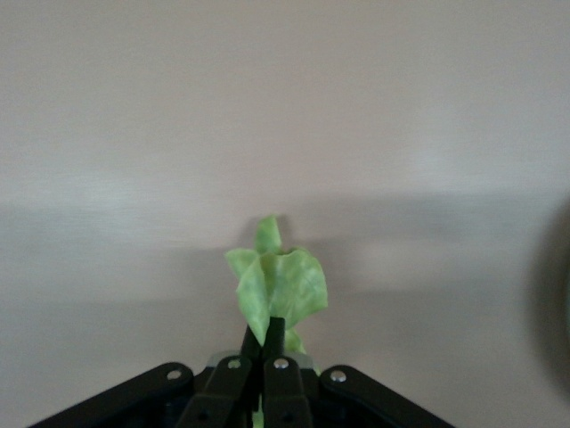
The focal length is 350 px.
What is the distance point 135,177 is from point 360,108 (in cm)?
14.6

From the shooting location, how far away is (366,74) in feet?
0.709

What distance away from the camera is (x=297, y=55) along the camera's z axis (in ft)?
0.702

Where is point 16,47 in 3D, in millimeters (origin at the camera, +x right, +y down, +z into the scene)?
(-163, -102, 206)

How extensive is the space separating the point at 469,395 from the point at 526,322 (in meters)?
0.061

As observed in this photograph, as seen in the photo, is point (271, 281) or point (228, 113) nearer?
point (271, 281)

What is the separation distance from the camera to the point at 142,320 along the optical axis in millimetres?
212

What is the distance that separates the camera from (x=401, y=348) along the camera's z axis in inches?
8.66

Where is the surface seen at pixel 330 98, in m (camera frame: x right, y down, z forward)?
(0.027, -0.075, 0.215)

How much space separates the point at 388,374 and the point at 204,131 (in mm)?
192

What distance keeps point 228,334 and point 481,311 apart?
0.163m

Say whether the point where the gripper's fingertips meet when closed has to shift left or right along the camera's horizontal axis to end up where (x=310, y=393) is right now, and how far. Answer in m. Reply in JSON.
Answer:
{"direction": "right", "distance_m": 0.017}

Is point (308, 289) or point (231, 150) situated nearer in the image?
point (308, 289)

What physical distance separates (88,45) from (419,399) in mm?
304

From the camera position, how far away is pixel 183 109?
211 mm

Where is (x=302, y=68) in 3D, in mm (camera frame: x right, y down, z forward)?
(9, -93, 214)

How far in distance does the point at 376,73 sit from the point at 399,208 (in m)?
0.086

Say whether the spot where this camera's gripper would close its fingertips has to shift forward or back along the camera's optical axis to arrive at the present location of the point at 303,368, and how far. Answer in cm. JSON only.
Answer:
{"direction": "back", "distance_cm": 4.0}

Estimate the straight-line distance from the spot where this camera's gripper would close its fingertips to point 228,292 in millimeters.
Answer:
59

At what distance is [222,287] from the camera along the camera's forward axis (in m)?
0.214

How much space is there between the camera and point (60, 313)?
20.9 centimetres

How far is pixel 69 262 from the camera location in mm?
209

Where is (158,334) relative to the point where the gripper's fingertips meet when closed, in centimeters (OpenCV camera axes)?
(-7.0, 1.0, 4.8)

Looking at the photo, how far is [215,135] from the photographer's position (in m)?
0.212

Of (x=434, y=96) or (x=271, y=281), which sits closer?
(x=271, y=281)
